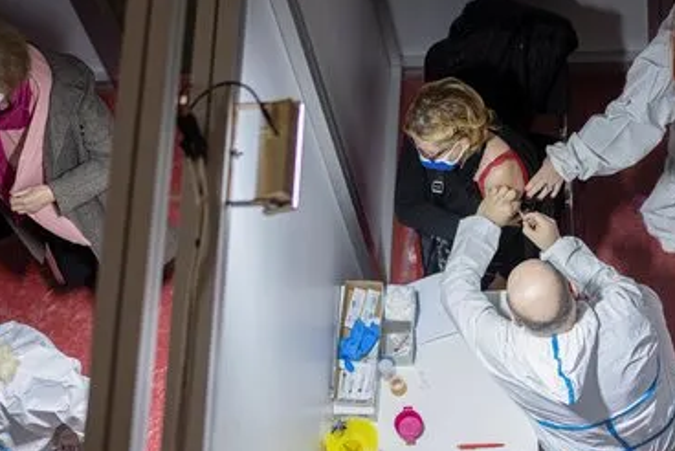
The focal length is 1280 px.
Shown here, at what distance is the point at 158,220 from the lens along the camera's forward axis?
218 centimetres

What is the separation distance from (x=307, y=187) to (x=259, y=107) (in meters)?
0.74

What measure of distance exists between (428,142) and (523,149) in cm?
33

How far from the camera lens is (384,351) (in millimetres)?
3248

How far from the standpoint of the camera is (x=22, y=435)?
10.3ft

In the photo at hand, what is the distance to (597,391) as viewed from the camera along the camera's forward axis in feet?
8.91

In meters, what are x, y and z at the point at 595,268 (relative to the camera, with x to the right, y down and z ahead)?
(0.60, 0.10, 2.96)

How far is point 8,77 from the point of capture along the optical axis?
328 centimetres

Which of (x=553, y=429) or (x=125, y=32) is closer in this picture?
(x=125, y=32)

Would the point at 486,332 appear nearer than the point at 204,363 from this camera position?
No

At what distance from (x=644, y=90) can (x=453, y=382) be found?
0.85 m

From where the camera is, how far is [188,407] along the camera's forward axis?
217cm

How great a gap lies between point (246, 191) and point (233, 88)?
19 cm

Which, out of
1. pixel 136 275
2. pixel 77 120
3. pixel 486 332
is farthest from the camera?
pixel 77 120

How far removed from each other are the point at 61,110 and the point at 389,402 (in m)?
1.19

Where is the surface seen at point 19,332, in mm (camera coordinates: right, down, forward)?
(-781, 264, 3161)

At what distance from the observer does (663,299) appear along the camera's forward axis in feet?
12.9

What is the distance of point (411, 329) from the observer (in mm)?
3248

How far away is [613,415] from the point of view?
280cm

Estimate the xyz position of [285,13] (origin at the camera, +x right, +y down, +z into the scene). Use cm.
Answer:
(-11, -46, 281)

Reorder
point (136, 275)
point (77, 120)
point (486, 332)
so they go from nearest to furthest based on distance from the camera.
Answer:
1. point (136, 275)
2. point (486, 332)
3. point (77, 120)

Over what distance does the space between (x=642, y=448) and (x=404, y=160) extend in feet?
3.67

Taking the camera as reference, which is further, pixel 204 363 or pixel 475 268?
pixel 475 268
